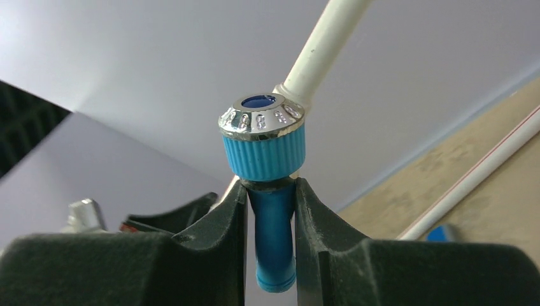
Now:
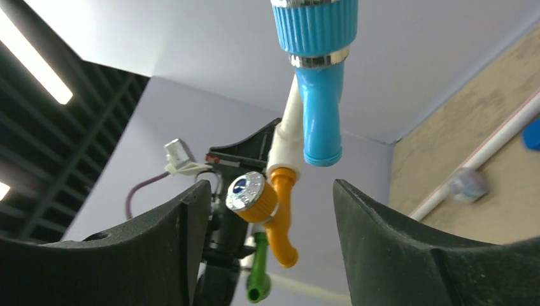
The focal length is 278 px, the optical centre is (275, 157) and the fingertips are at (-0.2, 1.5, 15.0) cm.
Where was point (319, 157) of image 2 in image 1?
[272, 284]
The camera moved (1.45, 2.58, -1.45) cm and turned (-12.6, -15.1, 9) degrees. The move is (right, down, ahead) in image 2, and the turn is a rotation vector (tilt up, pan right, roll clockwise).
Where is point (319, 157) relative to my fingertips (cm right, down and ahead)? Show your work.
Match in image 1: (272, 284)
Lens distortion: small
With the camera's turn undone = (272, 284) rotated by (12.6, 15.1, -9) degrees = (359, 213)
Shift in y = 213 − 157 = 56 px
Pixels from centre = 213 − 157 = 56 px
Depth = (focal length × move down − pixels from centre × move ahead) / shift = (278 × 2.58 − 56 × (-1.45)) / 56 = (717.24 − (-81.2)) / 56 = 798.44 / 56 = 14.3 cm
Right of the camera = (x − centre x) × depth / focal length = (319 − 275) × 14.3 / 278 = 2.3 cm
Down from the camera = (y − centre y) × depth / focal length = (157 − 157) × 14.3 / 278 = 0.0 cm
From the fingertips = (right, down, depth) − fingertips = (2.3, 0.0, 14.3) − (-0.2, 1.5, 15.0) = (2.5, -1.5, -0.7) cm
Would closing now pinch that exact spot? maybe
